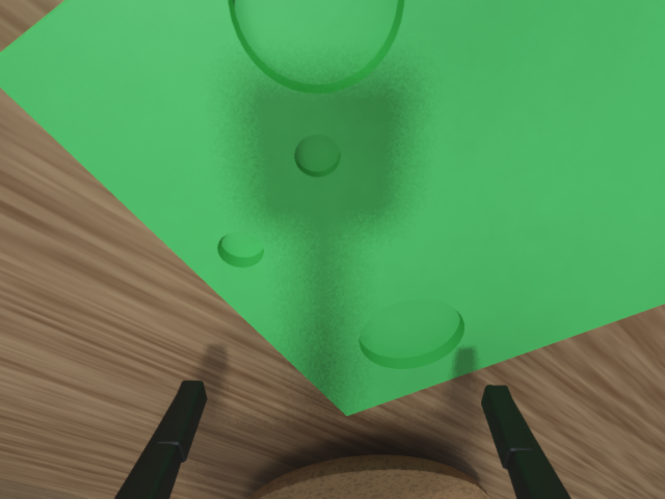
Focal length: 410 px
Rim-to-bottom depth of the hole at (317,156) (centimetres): 0.3 centimeters
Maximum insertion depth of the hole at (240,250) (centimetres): 0.5 centimeters
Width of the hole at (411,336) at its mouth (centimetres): 4.1 centimeters
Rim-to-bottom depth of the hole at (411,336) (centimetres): 0.6 centimeters
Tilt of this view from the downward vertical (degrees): 38 deg
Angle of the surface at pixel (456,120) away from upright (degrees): 90 deg
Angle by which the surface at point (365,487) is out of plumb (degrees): 90 deg
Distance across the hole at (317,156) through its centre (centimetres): 1.2 centimeters
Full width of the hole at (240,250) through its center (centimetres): 1.4 centimeters
